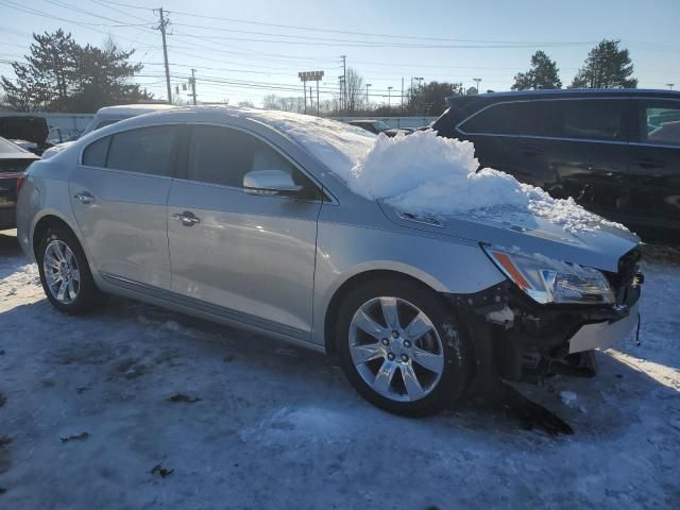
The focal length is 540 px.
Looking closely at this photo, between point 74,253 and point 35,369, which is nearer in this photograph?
point 35,369

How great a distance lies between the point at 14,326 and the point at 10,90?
64.8 meters

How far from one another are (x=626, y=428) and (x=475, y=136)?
411cm

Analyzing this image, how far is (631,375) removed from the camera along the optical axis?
3.50m

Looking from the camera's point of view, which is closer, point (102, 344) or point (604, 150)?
point (102, 344)

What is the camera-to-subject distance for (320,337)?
317 centimetres

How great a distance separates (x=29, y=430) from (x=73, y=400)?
0.32 m

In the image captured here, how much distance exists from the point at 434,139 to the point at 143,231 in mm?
2065

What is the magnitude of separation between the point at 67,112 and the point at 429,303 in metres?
62.0

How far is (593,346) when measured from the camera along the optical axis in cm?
268

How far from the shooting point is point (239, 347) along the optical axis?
390cm

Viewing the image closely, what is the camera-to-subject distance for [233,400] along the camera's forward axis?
3162mm

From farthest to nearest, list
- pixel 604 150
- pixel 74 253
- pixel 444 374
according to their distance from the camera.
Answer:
pixel 604 150, pixel 74 253, pixel 444 374

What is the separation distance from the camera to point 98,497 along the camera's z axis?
2.32 meters

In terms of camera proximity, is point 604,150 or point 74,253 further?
point 604,150

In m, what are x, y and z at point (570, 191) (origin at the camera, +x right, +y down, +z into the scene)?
(2.48, -0.68, 5.87)

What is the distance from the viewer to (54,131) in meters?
25.0

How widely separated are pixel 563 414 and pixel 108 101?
60.8 metres

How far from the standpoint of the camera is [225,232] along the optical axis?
11.0 ft

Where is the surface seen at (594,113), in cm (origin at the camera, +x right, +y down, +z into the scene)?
(274, -153, 586)

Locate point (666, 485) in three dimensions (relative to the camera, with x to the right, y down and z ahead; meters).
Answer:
(1.45, 1.02, 2.42)

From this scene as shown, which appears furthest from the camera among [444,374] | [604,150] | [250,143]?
[604,150]

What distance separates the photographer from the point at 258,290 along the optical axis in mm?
3312
